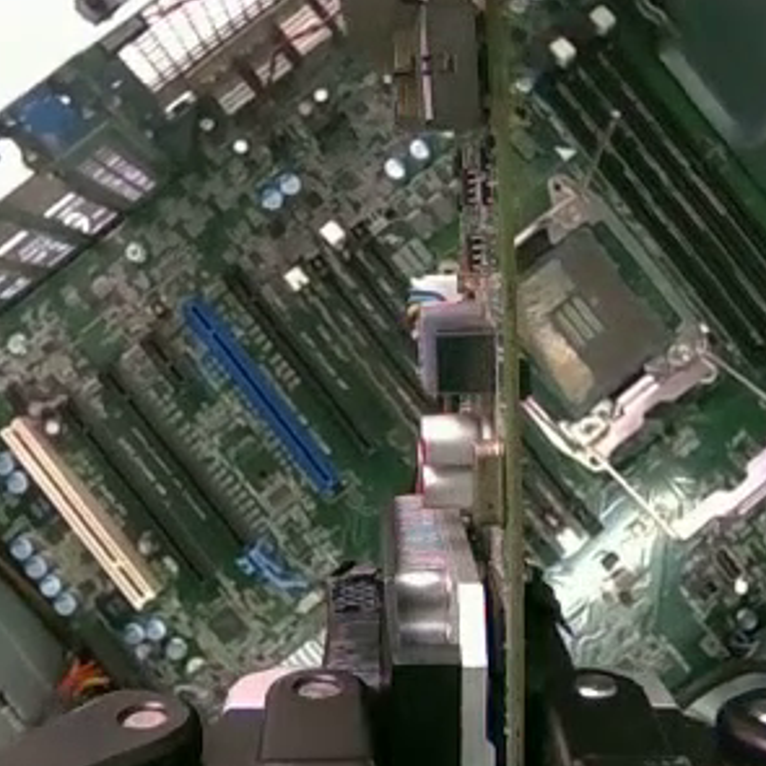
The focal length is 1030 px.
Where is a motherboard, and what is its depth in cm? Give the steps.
Pixel: (177, 434)
Opposite edges: (78, 639), (750, 181)
Size in the image = sqrt((750 - 78)^2 + (639 - 181)^2) = 813 px
Physical size: about 31.8 cm
Distance = focal length * physical size / size in the image = 1030 * 31.8 / 813 = 40.3 cm
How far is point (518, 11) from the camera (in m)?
0.410
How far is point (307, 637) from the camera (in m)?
0.397
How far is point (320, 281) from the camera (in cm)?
40.3
